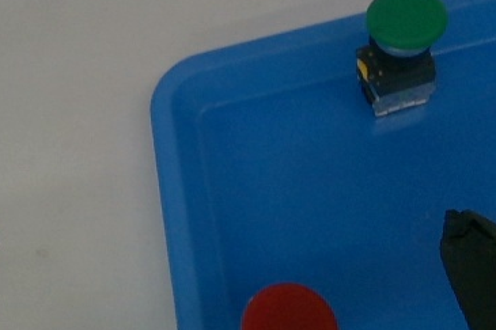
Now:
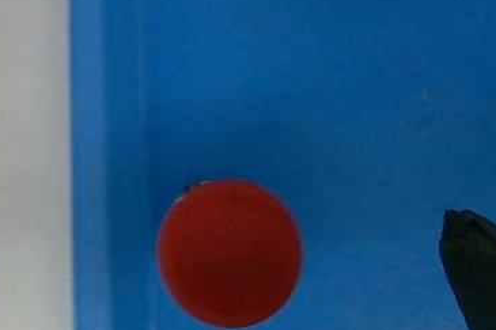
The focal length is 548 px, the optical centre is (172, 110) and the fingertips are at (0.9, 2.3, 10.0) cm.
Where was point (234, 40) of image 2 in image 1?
[280, 193]
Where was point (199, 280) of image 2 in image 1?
out of view
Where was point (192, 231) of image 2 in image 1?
[260, 318]
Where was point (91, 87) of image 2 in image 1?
[182, 239]
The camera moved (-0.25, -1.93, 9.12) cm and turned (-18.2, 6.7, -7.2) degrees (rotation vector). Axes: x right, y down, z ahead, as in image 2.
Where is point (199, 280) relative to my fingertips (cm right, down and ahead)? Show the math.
Match in image 1: out of view, so can't triangulate
Estimated depth ≈ 14.1 cm
Right of the camera = (x − centre x) × depth ÷ focal length = (199 − 172) × 14.1 ÷ 548 = 0.7 cm
Down from the camera = (y − centre y) × depth ÷ focal length = (280 − 110) × 14.1 ÷ 548 = 4.4 cm
From the fingertips = (right, down, depth) − fingertips = (0.7, 4.4, 14.1) − (0.9, 2.3, 10.0) = (-0.2, 2.1, 4.1) cm
Between the fingers? no
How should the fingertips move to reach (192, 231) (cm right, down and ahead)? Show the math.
Match in image 1: (260, 318)
Lens distortion: small
With the camera's turn undone = (260, 318) rotated by (18.2, -6.7, 7.2) degrees = (177, 139)
Shift in y = 139 − 231 = -92 px
Pixels from centre = 139 − 110 = 29 px
Depth = (focal length × move down − pixels from centre × move ahead) ÷ shift = (548 × (-1.93) − 29 × 9.12) ÷ (-92) = (-1057.64 − 264.48) ÷ (-92) = -1322.12 ÷ (-92) = 14.4 cm
Right of the camera = (x − centre x) × depth ÷ focal length = (192 − 172) × 14.4 ÷ 548 = 0.5 cm
Down from the camera = (y − centre y) × depth ÷ focal length = (231 − 110) × 14.4 ÷ 548 = 3.2 cm
From the fingertips = (right, down, depth) − fingertips = (0.5, 3.2, 14.4) − (0.9, 2.3, 10.0) = (-0.4, 0.9, 4.4) cm
Between the fingers? no
